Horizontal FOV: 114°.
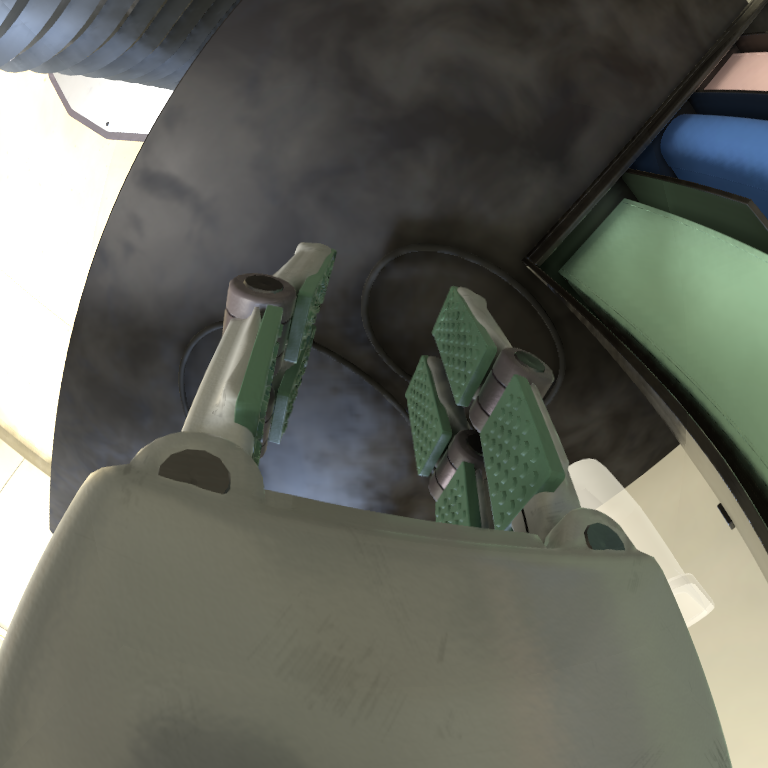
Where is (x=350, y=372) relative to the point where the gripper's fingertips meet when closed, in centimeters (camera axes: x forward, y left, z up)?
(8.3, 1.5, -0.5)

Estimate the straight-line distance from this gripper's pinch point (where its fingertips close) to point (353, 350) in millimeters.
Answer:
77

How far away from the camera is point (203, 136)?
139 mm

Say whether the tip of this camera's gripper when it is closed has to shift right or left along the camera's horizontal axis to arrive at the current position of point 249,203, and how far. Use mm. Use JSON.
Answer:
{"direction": "left", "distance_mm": 59}

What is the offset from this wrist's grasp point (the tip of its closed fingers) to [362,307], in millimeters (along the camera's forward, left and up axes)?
(58, 7, 26)

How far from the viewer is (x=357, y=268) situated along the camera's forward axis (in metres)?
0.179

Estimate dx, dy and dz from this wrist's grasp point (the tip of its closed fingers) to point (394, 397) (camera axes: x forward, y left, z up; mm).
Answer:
(92, -9, -19)

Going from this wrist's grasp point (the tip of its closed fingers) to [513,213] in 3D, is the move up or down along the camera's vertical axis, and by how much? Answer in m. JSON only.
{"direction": "up", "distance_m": 0.070}

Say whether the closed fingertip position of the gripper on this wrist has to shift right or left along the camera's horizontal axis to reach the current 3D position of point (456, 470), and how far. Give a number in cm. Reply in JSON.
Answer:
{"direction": "right", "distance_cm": 2.4}

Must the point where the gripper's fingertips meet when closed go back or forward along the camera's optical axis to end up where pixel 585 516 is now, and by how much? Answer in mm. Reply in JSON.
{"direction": "back", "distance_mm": 77}

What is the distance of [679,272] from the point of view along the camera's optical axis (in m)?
0.107

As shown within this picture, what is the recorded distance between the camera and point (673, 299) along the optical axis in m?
0.106

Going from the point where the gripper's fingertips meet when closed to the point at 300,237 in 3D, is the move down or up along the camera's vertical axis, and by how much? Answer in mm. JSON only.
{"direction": "up", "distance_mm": 58}

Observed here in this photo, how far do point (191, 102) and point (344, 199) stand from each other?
0.294ft

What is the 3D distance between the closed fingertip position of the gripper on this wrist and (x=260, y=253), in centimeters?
8.9

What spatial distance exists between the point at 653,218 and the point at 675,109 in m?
0.066

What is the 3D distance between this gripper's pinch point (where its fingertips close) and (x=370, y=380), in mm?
83

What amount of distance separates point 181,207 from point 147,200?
21mm

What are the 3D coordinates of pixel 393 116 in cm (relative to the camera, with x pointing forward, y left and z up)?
(13.9, -0.4, 11.5)

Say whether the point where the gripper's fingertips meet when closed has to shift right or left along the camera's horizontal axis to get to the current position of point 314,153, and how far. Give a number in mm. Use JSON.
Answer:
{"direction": "left", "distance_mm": 27}
